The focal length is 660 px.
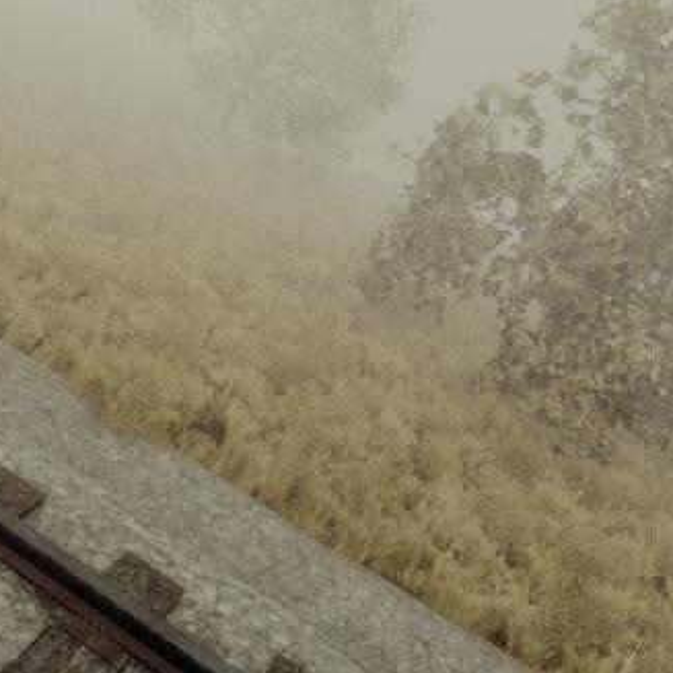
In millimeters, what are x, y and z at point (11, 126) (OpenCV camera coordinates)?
(-6725, -4342, 12736)

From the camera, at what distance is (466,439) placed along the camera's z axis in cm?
880

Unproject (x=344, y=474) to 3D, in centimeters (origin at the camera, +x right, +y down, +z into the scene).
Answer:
(5, 126, 630)

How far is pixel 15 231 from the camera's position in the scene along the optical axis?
7764 mm

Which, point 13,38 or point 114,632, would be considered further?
point 13,38

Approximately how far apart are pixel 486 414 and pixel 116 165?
8713 millimetres

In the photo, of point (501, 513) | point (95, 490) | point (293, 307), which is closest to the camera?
point (95, 490)

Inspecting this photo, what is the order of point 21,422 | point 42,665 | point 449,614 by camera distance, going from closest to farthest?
1. point 42,665
2. point 21,422
3. point 449,614

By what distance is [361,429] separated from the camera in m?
7.29

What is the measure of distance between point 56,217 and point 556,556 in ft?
26.6

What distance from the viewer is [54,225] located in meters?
9.34

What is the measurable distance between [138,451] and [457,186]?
25.7 feet

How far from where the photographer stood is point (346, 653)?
4.30 meters

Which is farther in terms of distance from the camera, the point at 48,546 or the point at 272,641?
the point at 272,641

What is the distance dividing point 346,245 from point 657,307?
7033 millimetres

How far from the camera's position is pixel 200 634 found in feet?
12.4

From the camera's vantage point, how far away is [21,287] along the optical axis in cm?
708

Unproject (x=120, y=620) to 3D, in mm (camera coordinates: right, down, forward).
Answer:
(-1132, 1456, 3467)

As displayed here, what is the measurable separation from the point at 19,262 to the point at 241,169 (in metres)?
11.3

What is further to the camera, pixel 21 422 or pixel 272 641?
pixel 21 422

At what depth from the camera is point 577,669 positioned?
19.0 ft

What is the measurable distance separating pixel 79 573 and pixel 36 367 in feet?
8.89

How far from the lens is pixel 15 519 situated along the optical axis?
11.7 feet
